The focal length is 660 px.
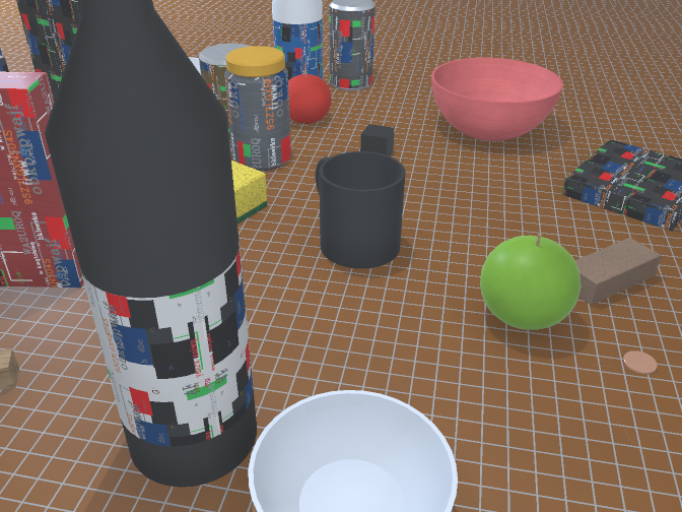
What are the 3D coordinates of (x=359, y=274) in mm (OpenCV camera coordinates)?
(17, 17, 617)

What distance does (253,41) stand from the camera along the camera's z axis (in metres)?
1.202

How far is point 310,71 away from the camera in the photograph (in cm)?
92.3

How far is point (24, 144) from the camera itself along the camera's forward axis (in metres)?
0.516

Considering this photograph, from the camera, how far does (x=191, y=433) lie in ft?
1.308

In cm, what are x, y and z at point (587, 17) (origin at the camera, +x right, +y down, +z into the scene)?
(49.3, -47.6, 133.5)

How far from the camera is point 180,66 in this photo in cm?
30.6

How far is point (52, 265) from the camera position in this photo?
582 mm

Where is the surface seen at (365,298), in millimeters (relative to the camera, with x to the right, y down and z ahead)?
(22, 37, 588)

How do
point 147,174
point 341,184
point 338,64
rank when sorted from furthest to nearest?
point 338,64
point 341,184
point 147,174

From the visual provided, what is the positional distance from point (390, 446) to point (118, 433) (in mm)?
190

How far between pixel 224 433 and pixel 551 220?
1.422 feet

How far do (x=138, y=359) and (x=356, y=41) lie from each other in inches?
27.92

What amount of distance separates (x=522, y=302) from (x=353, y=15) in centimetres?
57.5

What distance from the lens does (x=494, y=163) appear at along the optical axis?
806mm

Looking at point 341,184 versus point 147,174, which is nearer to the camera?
point 147,174

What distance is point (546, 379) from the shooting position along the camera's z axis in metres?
0.508

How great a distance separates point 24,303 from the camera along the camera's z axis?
0.578 meters

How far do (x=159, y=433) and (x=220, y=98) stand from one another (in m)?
0.504

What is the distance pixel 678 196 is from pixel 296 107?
46.1 centimetres

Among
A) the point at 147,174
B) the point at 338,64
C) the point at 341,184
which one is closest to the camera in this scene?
the point at 147,174
